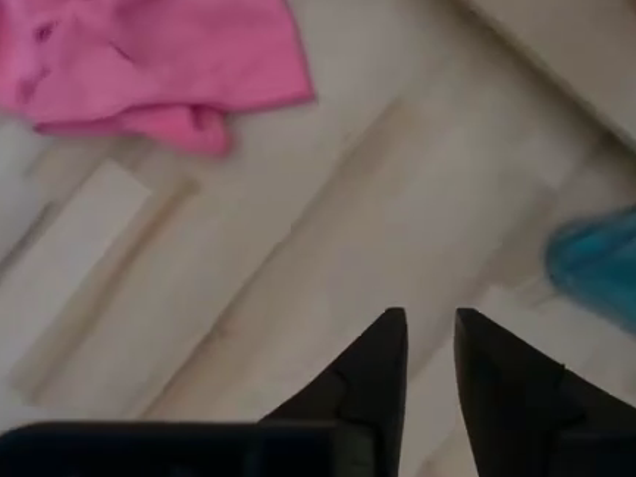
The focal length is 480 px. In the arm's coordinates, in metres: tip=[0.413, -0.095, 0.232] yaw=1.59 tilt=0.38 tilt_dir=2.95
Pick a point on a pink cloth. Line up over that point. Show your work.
Pink cloth: at (122, 57)
Spot straight below the gripper: (377, 287)
Offset right in the image ≈ -0.165 m
Offset up in the image ≈ 0.150 m
Image right, in the arm's axes = (cos(yaw), sin(yaw)) = (cos(1.59), sin(1.59)) = (-0.019, 1.000)
Image up, in the arm's axes = (-sin(yaw), cos(yaw)) = (-1.000, -0.019)
Move = offset right × image right + offset up × image up = -0.165 × (-0.019, 1.000) + 0.150 × (-1.000, -0.019) = (-0.147, -0.168) m
New position = tip + move = (0.413, -0.095) + (-0.147, -0.168) = (0.266, -0.263) m
Distance to move = √((-0.147)² + (-0.168)²) = 0.223 m
Lined up before moving (within 0.02 m)? 0.223 ≥ 0.02, so no
